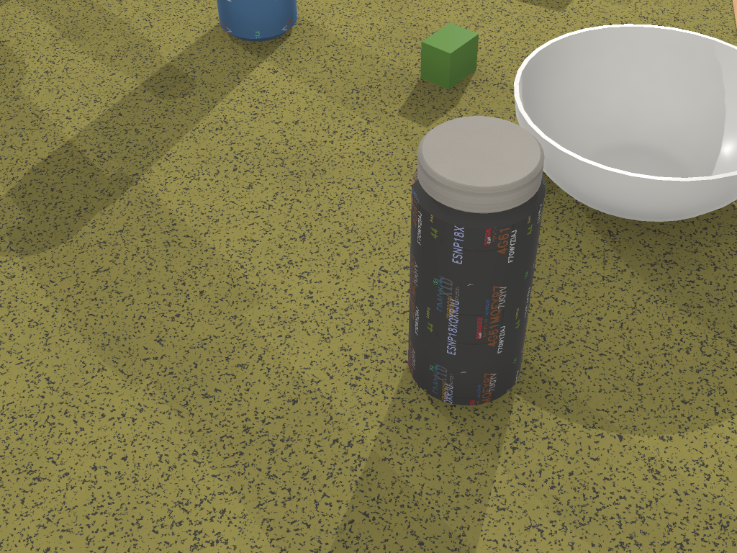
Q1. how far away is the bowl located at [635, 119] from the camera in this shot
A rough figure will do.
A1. 69 cm

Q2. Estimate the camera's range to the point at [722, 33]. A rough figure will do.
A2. 80 cm

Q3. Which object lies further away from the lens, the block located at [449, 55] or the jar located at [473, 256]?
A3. The block

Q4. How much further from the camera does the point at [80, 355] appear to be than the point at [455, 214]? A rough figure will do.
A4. 12 cm

